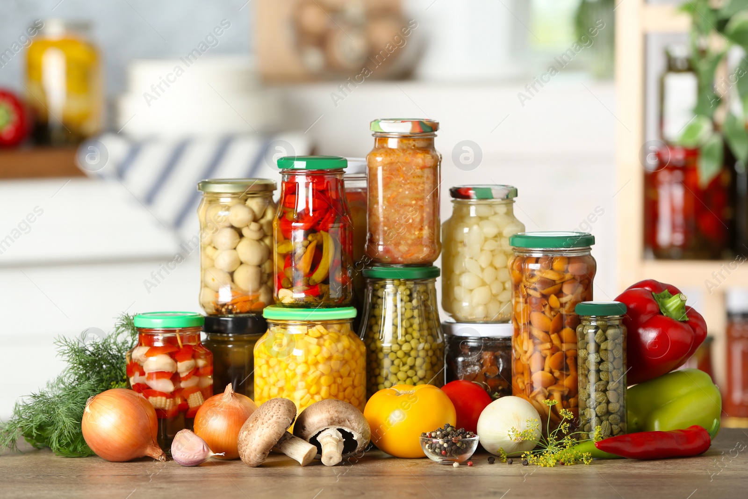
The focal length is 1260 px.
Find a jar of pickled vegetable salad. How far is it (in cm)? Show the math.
Pixel: (313, 233)
Edges: (312, 155), (313, 305)
Size in the image = sqrt((313 - 312)**2 + (305 - 155)**2) = 150 px
Actual size ~ 13.7 cm
Depth = focal length * actual size / size in the image = 1260 * 13.7 / 150 = 115.1 cm
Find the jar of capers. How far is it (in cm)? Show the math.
Pixel: (601, 367)
Edges: (600, 301), (603, 437)
Size in the image = sqrt((603 - 600)**2 + (437 - 301)**2) = 136 px
Actual size ~ 11.9 cm
Depth = focal length * actual size / size in the image = 1260 * 11.9 / 136 = 110.2 cm
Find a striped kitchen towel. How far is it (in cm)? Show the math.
Pixel: (183, 166)
Edges: (86, 173), (308, 153)
Size in the image = sqrt((308 - 86)**2 + (173 - 153)**2) = 223 px
Actual size ~ 34.9 cm
Depth = focal length * actual size / size in the image = 1260 * 34.9 / 223 = 197.2 cm
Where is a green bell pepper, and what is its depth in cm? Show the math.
Pixel: (669, 406)
Edges: (574, 446), (718, 388)
Size in the image = sqrt((718 - 574)**2 + (446 - 388)**2) = 155 px
Actual size ~ 14.2 cm
Depth = focal length * actual size / size in the image = 1260 * 14.2 / 155 = 115.4 cm
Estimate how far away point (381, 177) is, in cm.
117.9
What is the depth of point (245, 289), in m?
1.194
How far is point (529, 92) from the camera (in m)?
2.097
